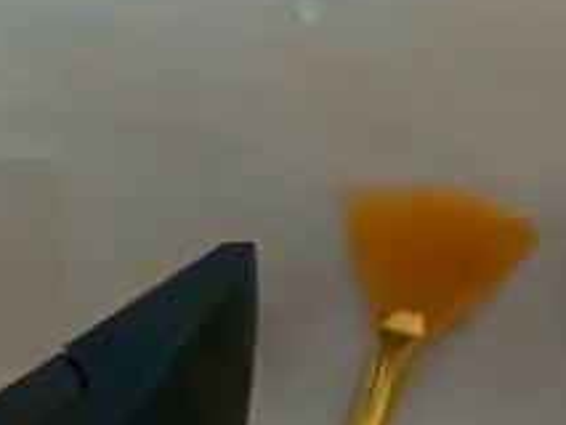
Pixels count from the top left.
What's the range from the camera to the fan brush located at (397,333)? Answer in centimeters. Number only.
11.7
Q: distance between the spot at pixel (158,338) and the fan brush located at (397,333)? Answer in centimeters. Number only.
4.6
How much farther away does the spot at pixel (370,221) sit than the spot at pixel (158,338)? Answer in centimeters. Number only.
3.5
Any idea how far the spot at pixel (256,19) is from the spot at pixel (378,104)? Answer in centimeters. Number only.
1.9
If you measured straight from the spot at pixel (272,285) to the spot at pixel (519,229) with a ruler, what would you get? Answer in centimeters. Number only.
3.4
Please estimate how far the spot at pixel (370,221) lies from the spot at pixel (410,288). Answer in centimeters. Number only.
1.0
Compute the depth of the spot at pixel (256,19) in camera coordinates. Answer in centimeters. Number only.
11.1
